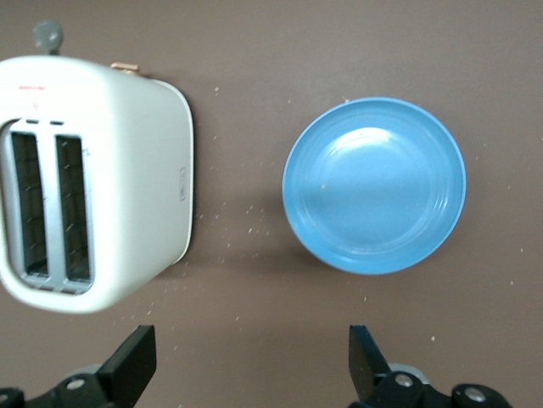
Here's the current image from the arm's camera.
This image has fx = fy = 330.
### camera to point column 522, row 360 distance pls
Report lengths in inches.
Roughly 15.9 inches.

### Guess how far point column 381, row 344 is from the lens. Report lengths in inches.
Roughly 16.9 inches.

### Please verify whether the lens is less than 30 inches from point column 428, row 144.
Yes.

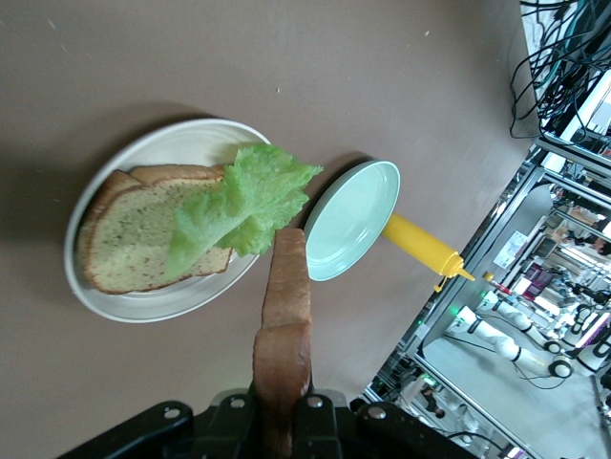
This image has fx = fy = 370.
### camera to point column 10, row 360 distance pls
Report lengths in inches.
Roughly 11.5 inches.

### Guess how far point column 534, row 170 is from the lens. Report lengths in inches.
Roughly 73.9 inches.

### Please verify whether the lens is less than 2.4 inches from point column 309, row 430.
No.

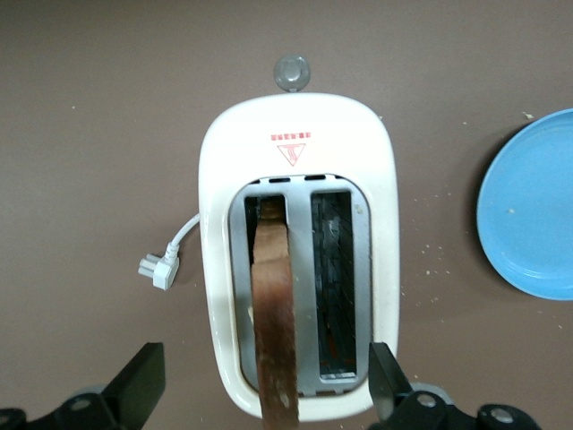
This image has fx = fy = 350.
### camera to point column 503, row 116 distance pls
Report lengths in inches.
Roughly 14.2 inches.

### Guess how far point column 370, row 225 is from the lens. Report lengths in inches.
Roughly 8.6 inches.

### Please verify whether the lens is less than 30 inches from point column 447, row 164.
Yes.

